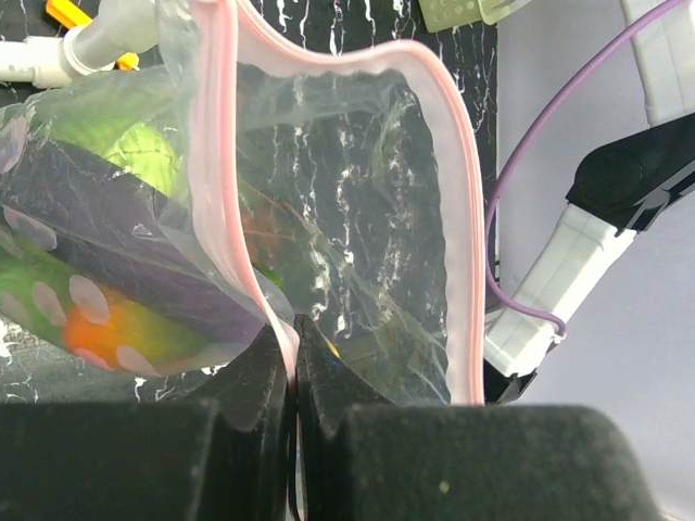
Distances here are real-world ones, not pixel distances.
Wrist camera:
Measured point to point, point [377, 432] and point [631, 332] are 81.7 centimetres apart.
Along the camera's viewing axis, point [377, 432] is 3.3 centimetres out.
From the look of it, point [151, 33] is 23.6 centimetres from the camera.
